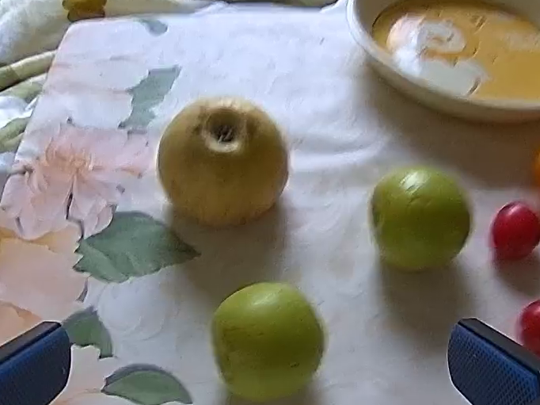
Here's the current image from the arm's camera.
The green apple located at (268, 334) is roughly 4.6 cm across.
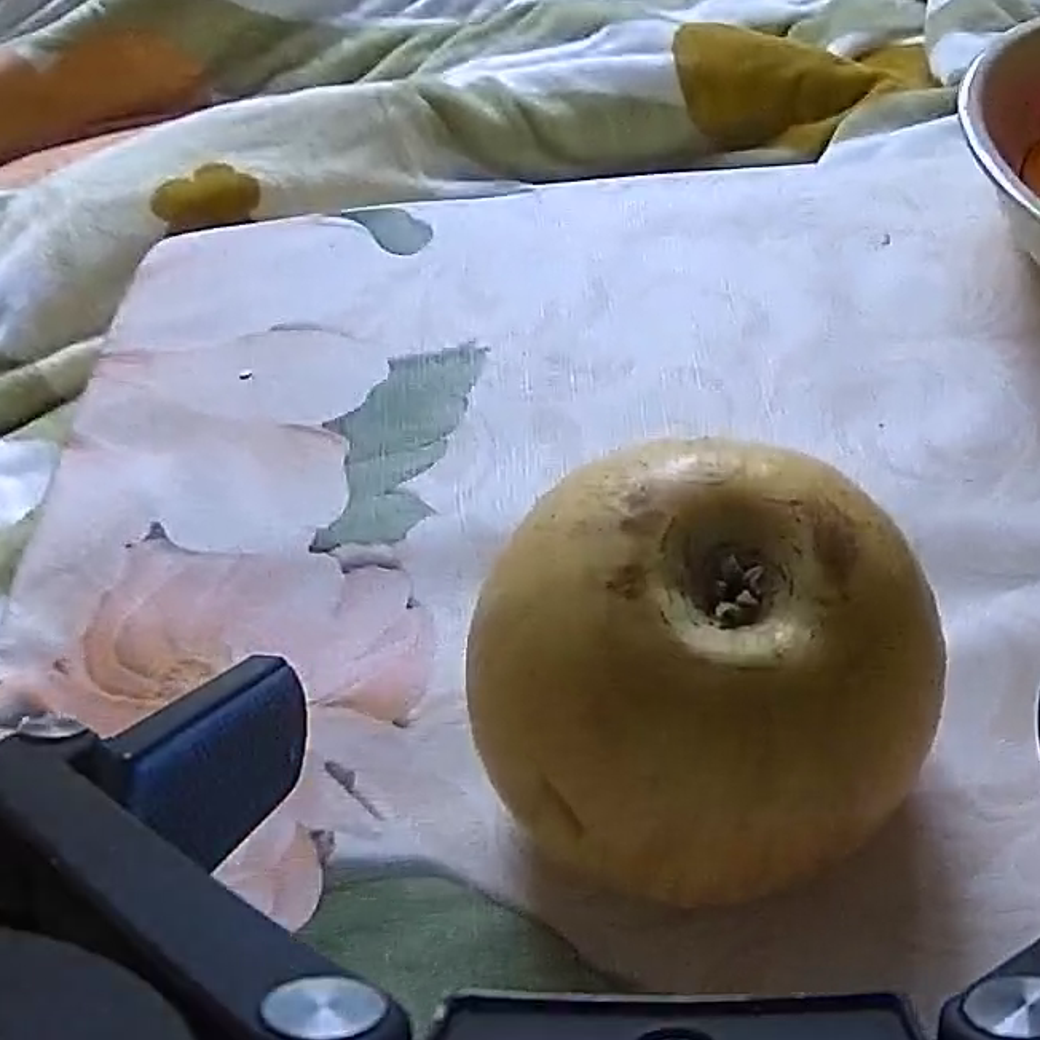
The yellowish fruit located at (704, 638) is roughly 6.6 cm across.
